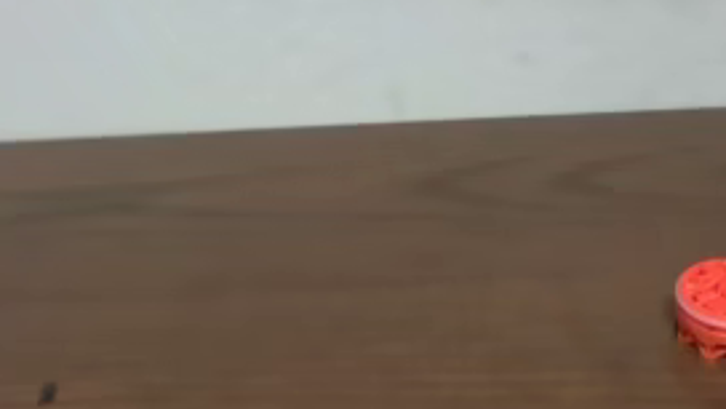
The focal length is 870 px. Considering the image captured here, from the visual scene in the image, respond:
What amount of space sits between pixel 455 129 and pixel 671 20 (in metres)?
0.165

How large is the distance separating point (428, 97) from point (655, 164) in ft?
0.558

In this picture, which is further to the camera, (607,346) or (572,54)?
(572,54)

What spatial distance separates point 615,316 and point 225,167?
297 mm

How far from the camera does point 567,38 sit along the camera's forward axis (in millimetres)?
579

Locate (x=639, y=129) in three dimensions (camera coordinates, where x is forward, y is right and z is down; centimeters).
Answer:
(57.1, 18.8, -5.1)

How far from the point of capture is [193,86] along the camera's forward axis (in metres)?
0.634

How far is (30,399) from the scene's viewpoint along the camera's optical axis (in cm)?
40.9

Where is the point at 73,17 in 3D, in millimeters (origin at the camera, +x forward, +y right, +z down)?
(623, -185, -122)

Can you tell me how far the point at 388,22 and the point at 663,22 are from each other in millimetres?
185

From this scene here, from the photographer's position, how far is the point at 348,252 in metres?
0.481

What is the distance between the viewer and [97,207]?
22.36 inches

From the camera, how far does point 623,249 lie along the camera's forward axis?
445 mm

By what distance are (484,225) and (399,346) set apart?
4.42 inches

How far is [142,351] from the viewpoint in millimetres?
429

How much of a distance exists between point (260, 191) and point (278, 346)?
162 millimetres

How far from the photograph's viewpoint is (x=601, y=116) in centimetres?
59.6

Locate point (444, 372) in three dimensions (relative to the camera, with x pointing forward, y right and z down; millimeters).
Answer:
(380, 37, 74)

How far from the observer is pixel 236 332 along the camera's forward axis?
43.1cm
